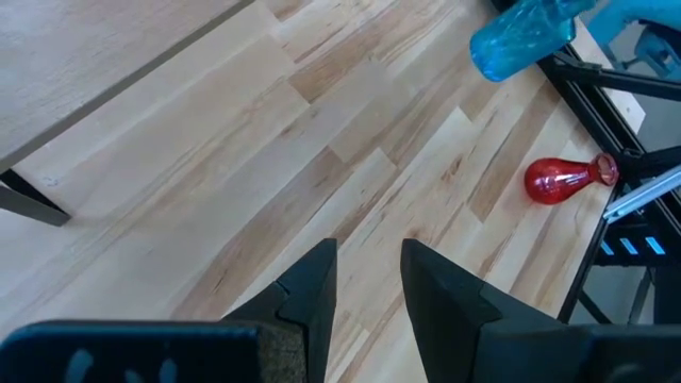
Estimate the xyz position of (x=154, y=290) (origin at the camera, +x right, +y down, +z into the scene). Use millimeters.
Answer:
(-162, 83, 295)

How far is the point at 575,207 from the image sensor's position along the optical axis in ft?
1.80

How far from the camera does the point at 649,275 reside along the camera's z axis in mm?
2139

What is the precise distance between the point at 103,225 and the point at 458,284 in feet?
1.02

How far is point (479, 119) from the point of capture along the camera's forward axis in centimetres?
49.4

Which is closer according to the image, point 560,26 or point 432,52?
point 560,26

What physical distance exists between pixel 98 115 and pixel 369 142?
271 mm

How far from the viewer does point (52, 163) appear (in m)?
0.28

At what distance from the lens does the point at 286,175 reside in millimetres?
362

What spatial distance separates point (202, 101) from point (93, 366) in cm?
34.1

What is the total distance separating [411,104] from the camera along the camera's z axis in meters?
0.45

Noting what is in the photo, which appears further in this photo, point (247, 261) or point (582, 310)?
point (582, 310)

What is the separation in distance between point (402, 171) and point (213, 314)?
0.26 meters

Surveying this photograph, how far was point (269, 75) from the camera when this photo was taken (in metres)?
0.37

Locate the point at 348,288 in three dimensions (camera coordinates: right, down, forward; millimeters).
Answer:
(6, 101, 368)

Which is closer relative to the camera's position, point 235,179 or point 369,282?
point 235,179

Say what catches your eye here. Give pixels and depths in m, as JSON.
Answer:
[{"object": "red vase", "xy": [564, 179], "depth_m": 0.464}]

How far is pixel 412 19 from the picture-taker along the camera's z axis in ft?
1.55
